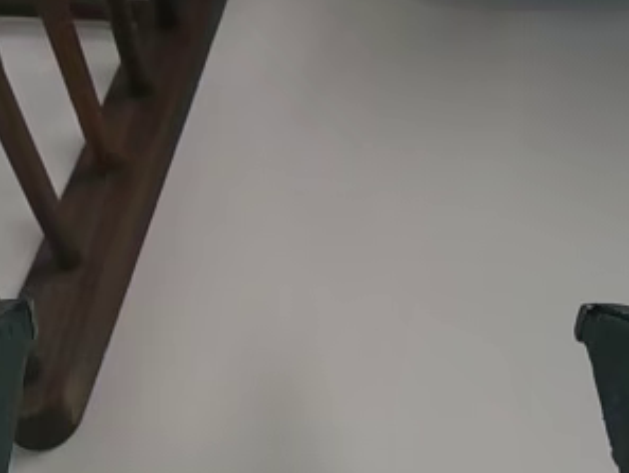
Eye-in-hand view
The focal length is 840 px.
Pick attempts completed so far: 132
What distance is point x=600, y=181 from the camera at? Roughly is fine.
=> 27 cm
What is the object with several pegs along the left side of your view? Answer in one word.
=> Rack
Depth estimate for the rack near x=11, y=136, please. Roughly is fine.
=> 20 cm
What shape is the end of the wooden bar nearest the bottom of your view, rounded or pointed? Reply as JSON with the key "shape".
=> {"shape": "rounded"}
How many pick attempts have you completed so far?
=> 132 pick attempts
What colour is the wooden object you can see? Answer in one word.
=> Brown
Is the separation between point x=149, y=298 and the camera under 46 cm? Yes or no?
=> yes
